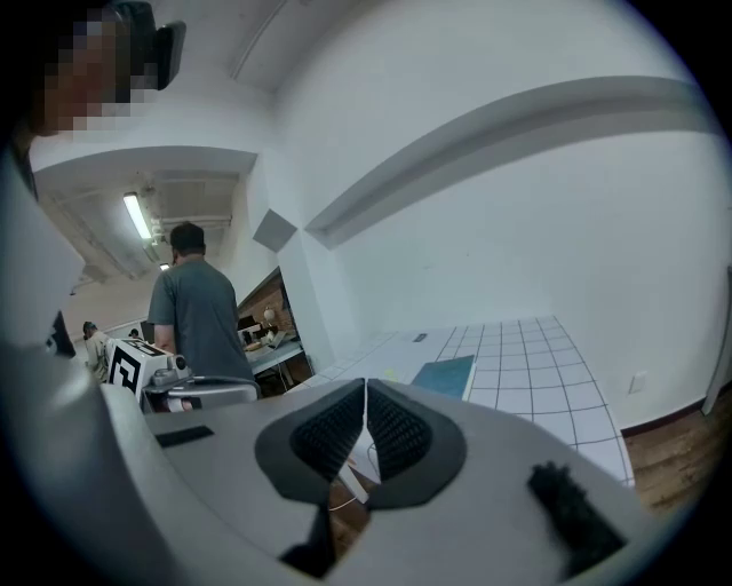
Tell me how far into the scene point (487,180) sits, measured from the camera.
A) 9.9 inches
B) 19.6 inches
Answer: B
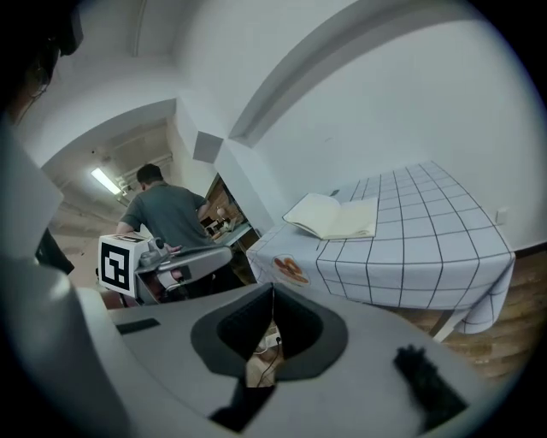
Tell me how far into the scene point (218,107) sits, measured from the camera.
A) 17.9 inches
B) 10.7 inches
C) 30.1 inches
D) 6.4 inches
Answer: C
